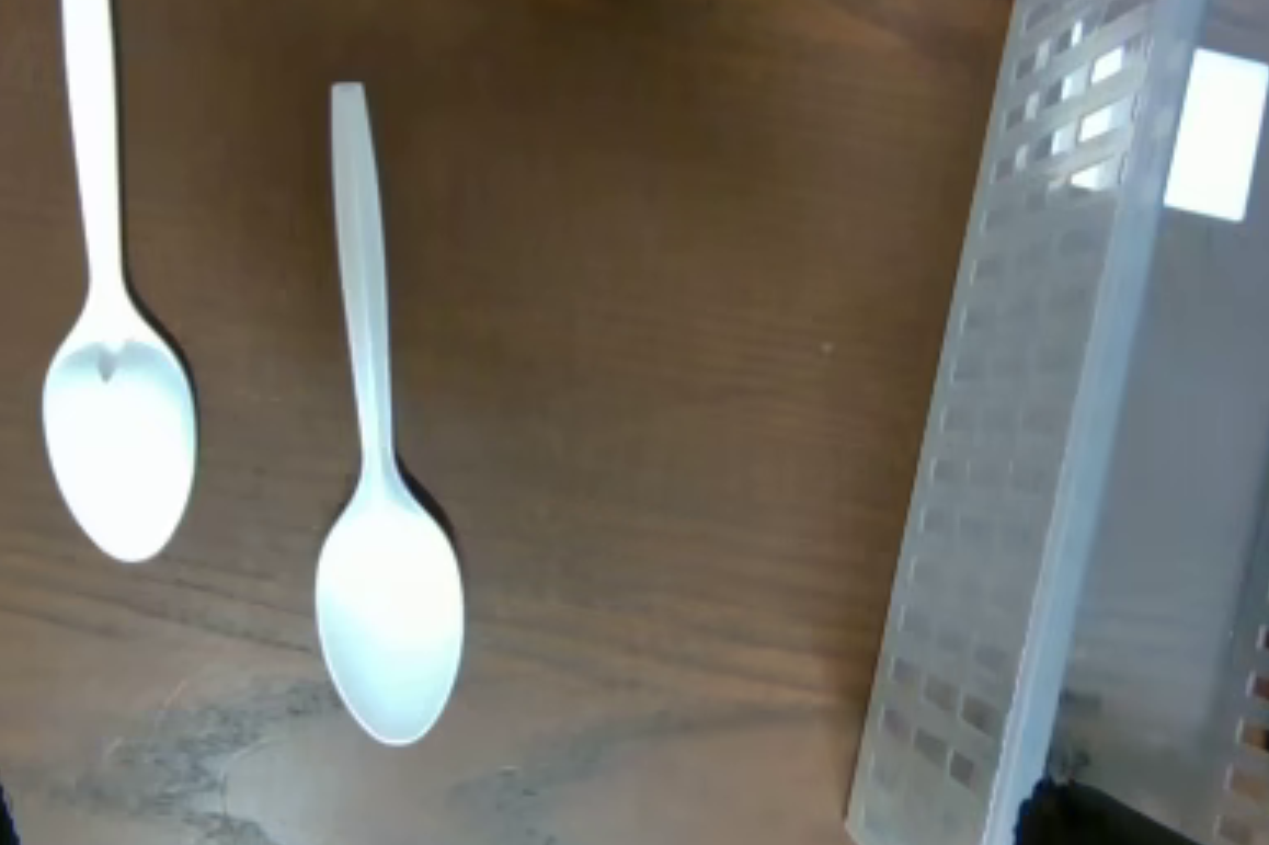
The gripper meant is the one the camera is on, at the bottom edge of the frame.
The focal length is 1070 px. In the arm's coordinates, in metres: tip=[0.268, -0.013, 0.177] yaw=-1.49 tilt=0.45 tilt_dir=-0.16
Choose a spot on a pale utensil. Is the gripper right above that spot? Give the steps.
Pale utensil: pixel (389, 603)
Spot straight below the gripper: (418, 577)
Error right in the picture ~ -0.008 m
Error up in the picture ~ -0.006 m
Picture right, in the arm's axes = (cos(yaw), sin(yaw)) = (cos(-1.49), sin(-1.49)) = (0.081, -0.997)
Picture up, in the arm's axes = (-sin(yaw), cos(yaw)) = (0.997, 0.081)
Move = error right * picture right + error up * picture up = -0.008 * (0.081, -0.997) + (-0.006) * (0.997, 0.081) = (-0.007, 0.007) m
New position = tip + move = (0.268, -0.013) + (-0.007, 0.007) = (0.261, -0.006) m
Length of the move = sqrt((-0.007)**2 + 0.007**2) = 0.010 m
Lined up (within 0.02 m)? 0.010 < 0.02, so yes
